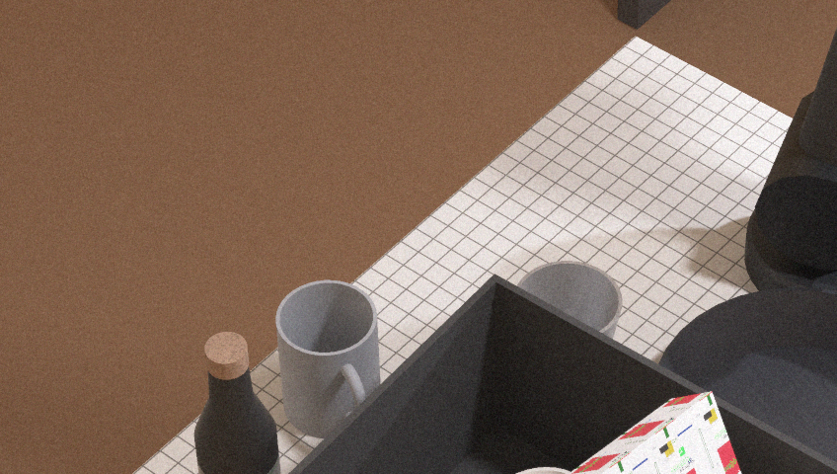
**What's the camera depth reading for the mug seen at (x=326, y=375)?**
2.08 m

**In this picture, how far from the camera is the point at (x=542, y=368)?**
2.05 m

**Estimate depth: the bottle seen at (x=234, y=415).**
1.93 m

